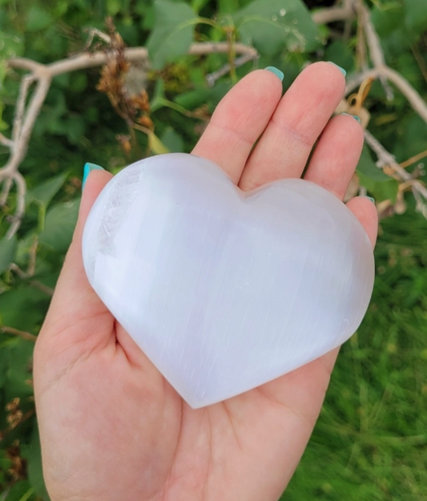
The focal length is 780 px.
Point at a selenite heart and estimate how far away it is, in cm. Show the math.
Location: (225, 272)
Endpoints: (83, 236), (364, 308)
Span in pixels = sqrt((364 - 83)^2 + (308 - 236)^2) = 290 px
Physical span: about 9.0 cm
Depth = focal length * physical span / span in pixels = 780 * 9.0 / 290 = 24.2 cm
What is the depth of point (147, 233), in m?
0.240
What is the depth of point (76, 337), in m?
0.250
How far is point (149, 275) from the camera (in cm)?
24.0
